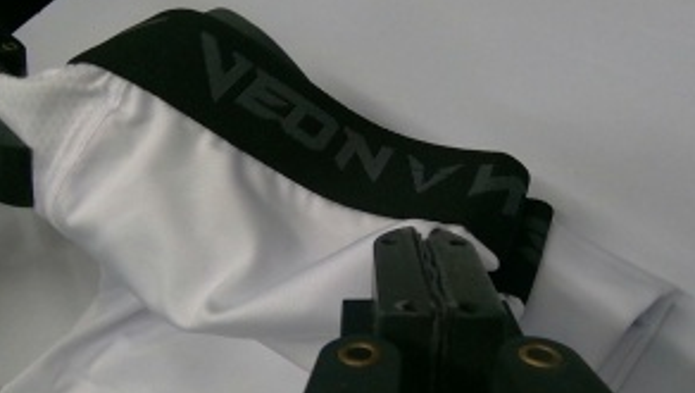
the waistband at (339,134) depth from viewpoint = 16.2 centimetres
